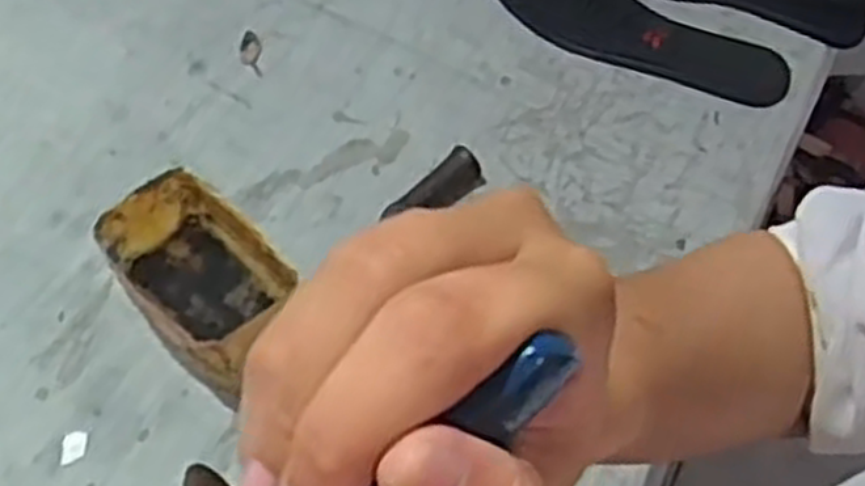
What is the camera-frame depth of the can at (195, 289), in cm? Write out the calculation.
Edge pixels: (93, 230), (241, 394)
Actual span parallel to the image plane ≈ 13.3 cm
Span in the image = √((241 - 93)² + (394 - 230)²) = 221 px
Focal length ≈ 1040 px
Distance = focal length × actual span / span in the image = 1040 × 13.3 / 221 = 62.6 cm
